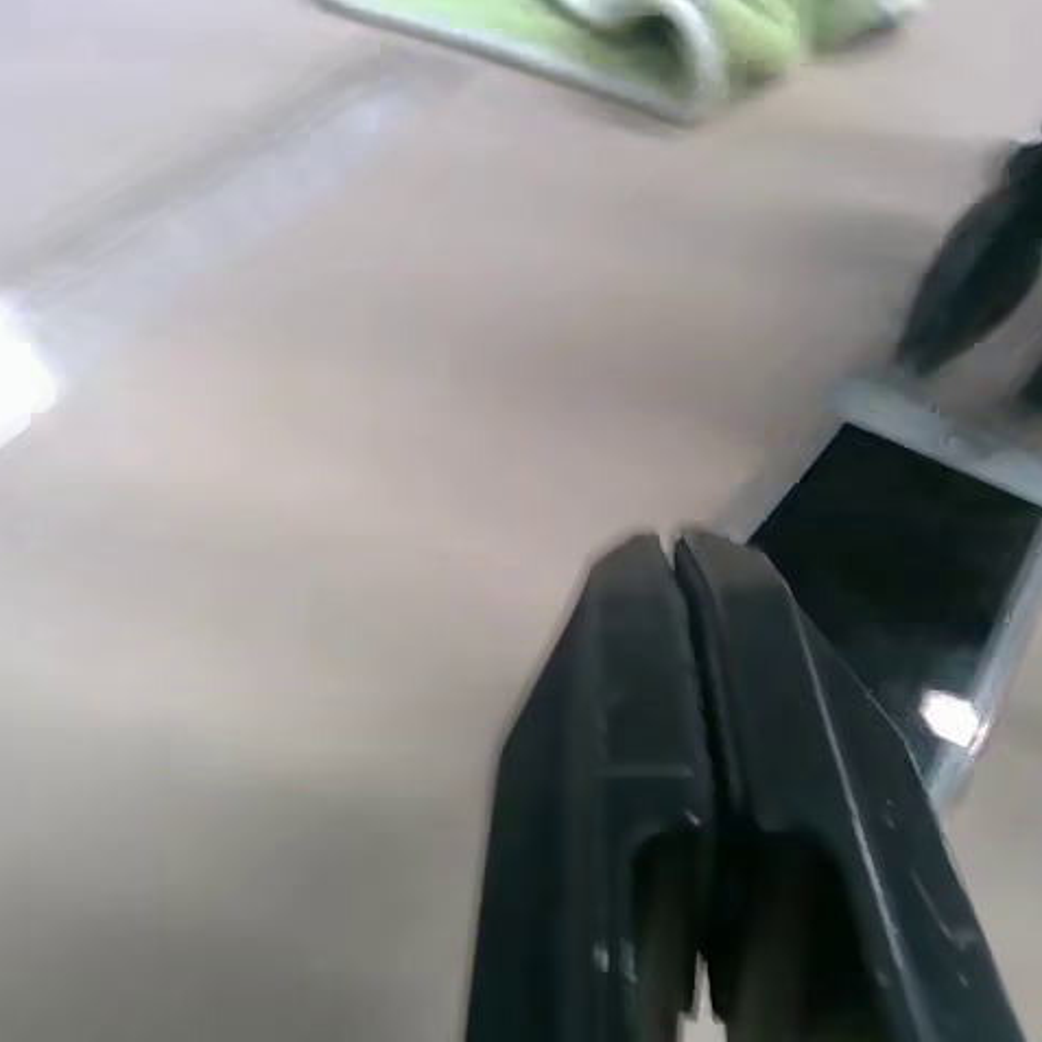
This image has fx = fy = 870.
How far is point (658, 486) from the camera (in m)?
0.184
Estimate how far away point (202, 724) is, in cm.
14.0
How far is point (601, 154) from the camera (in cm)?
29.9
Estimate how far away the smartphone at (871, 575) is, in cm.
16.3
